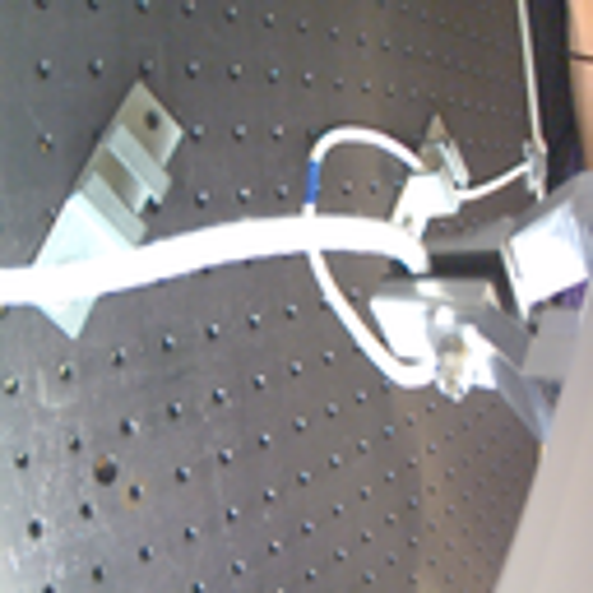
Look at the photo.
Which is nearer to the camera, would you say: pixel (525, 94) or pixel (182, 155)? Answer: Pretty sure it's pixel (182, 155).
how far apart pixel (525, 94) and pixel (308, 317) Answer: I'd say 0.332 m.
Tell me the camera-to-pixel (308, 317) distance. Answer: Somewhere near 0.268 m.
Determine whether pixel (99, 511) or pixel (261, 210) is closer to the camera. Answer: Pixel (99, 511), I think.
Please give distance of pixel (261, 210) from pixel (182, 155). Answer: Somewhere around 0.048 m.
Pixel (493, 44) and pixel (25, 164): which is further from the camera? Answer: Pixel (493, 44) is more distant.
